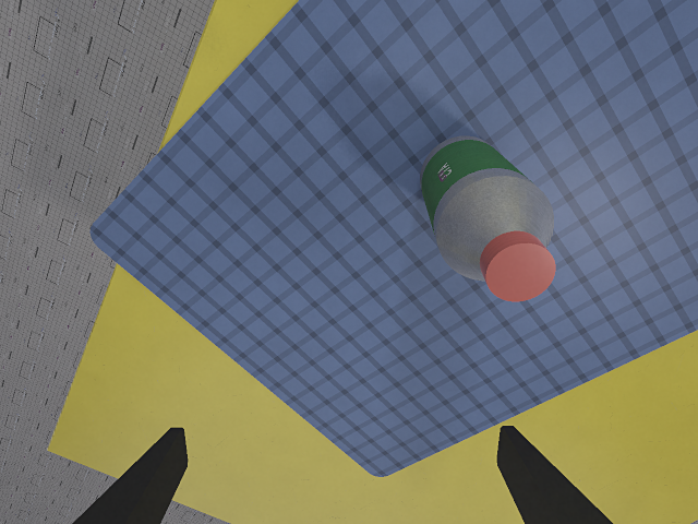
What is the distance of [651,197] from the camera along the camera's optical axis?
1.033ft

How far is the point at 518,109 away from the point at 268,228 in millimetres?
213

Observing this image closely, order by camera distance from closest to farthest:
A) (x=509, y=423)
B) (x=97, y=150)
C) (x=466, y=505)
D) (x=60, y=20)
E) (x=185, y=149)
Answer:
(x=185, y=149), (x=509, y=423), (x=466, y=505), (x=60, y=20), (x=97, y=150)

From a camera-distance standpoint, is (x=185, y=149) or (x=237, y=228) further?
(x=237, y=228)

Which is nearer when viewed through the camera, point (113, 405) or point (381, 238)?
point (381, 238)

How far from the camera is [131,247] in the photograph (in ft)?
1.198

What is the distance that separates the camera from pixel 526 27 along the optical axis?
0.881 feet

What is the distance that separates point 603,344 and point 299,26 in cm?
37.3

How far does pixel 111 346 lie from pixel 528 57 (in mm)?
455

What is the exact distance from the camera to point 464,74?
0.284 m

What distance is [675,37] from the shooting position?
26.6cm

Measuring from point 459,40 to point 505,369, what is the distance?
11.61 inches

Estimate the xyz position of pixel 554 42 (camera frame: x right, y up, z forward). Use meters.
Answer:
(0.136, 0.146, 0.271)

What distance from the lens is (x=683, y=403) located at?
0.411 metres

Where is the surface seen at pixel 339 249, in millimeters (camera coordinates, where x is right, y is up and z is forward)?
(-8, 11, 353)

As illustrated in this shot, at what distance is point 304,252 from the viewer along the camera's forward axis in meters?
0.356

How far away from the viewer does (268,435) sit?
47.2 centimetres
